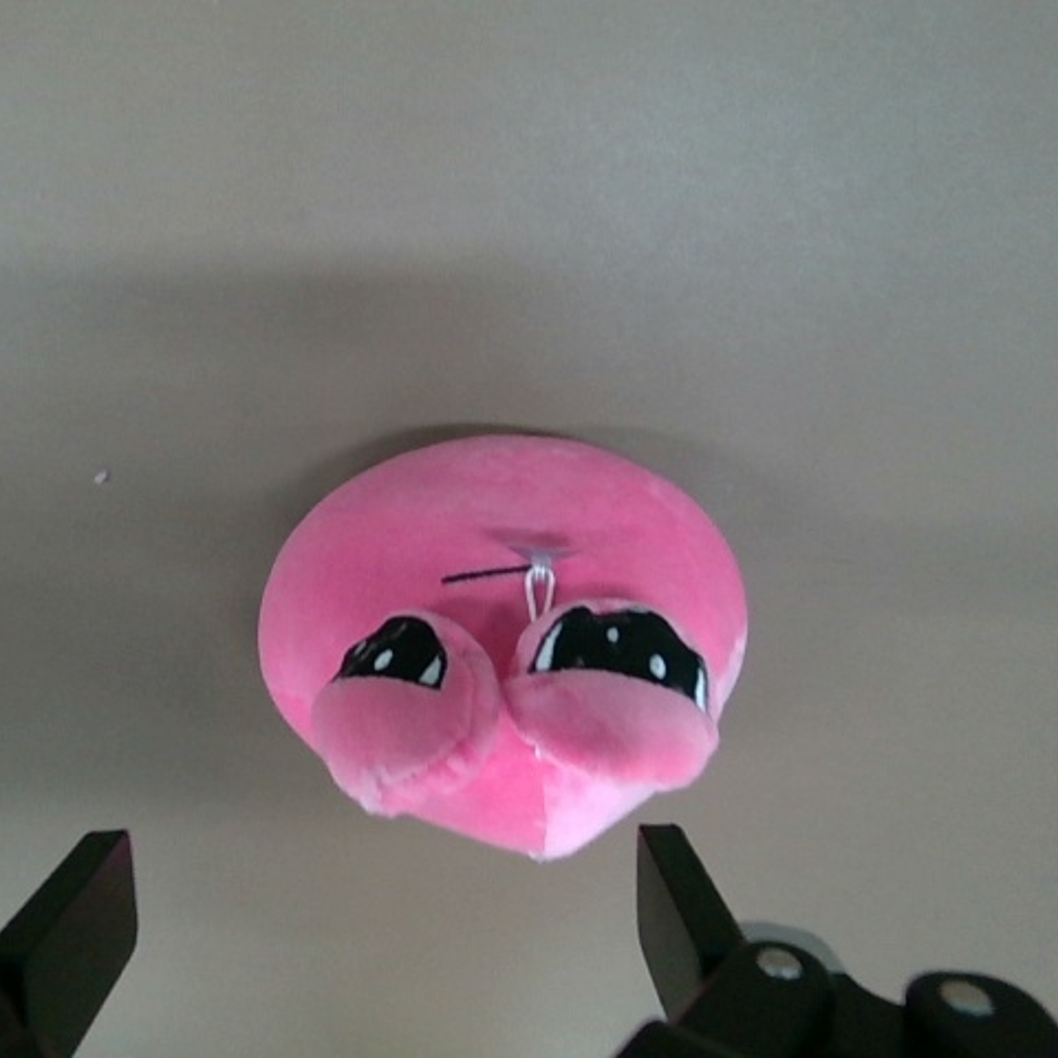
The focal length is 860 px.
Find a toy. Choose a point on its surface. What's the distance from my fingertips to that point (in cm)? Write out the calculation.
Where the fingertips would meet: pixel (387, 843), depth ≈ 16.4 cm
Toy: pixel (505, 640), depth ≈ 25.2 cm
Ahead = object depth - fingertip depth = 25.2 - 16.4 = 8.8 cm
Right of the fingertips ≈ 2.9 cm
Down from the fingertips ≈ -2.8 cm
Total distance = sqrt(ahead^2 + right^2 + down^2) = sqrt(8.8^2 + 2.9^2 + (-2.8)^2) = 9.7 cm
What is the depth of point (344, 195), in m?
0.354
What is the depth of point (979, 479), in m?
0.371
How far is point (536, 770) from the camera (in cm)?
25.8
